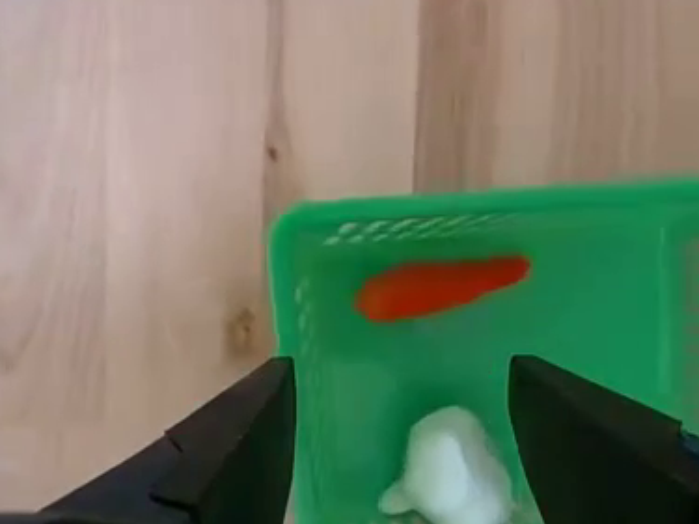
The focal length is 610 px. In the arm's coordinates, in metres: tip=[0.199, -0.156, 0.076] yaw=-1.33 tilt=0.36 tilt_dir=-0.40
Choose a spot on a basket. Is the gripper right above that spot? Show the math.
Basket: pixel (681, 299)
Spot straight below the gripper: (320, 332)
Gap right in the picture ≈ 0.125 m
Gap up in the picture ≈ 0.009 m
Picture right, in the arm's axes = (cos(yaw), sin(yaw)) = (cos(-1.33), sin(-1.33)) = (0.238, -0.971)
Picture up, in the arm's axes = (-sin(yaw), cos(yaw)) = (0.971, 0.238)
Move = gap right × picture right + gap up × picture up = 0.125 × (0.238, -0.971) + 0.009 × (0.971, 0.238) = (0.038, -0.119) m
Goal = tip + move = (0.199, -0.156) + (0.038, -0.119) = (0.237, -0.275) m
Distance to move = √(0.038² + (-0.119)²) = 0.125 m
Lined up (within 0.02 m)? 0.125 ≥ 0.02, so no
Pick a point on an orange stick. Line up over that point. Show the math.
Orange stick: pixel (416, 289)
Spot straight below the gripper: (320, 332)
Gap right in the picture ≈ 0.028 m
Gap up in the picture ≈ 0.014 m
Picture right, in the arm's axes = (cos(yaw), sin(yaw)) = (cos(-1.33), sin(-1.33)) = (0.238, -0.971)
Picture up, in the arm's axes = (-sin(yaw), cos(yaw)) = (0.971, 0.238)
Move = gap right × picture right + gap up × picture up = 0.028 × (0.238, -0.971) + 0.014 × (0.971, 0.238) = (0.020, -0.024) m
Goal = tip + move = (0.199, -0.156) + (0.020, -0.024) = (0.219, -0.180) m
Distance to move = √(0.020² + (-0.024)²) = 0.031 m
Lined up already (within 0.02 m)? 0.031 ≥ 0.02, so no
